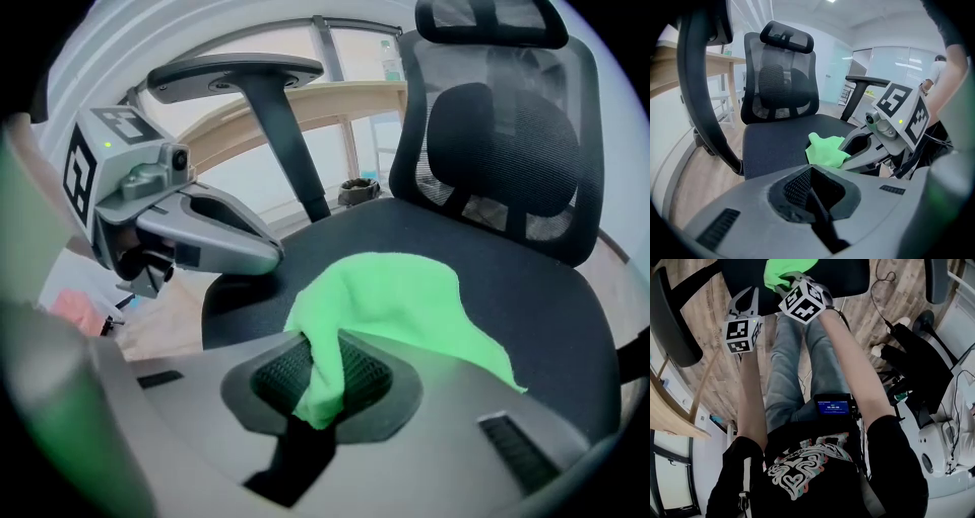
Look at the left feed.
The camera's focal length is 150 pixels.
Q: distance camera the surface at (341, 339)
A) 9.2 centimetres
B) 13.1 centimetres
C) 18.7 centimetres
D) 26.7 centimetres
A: A) 9.2 centimetres
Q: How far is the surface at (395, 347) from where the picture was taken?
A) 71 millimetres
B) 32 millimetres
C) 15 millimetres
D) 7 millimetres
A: A) 71 millimetres
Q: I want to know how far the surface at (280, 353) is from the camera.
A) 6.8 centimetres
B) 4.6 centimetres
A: A) 6.8 centimetres
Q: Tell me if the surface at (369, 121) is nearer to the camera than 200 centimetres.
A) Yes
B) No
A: A) Yes
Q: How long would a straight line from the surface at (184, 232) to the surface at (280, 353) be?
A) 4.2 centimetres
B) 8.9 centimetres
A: B) 8.9 centimetres
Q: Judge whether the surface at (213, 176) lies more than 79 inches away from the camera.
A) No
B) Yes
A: A) No
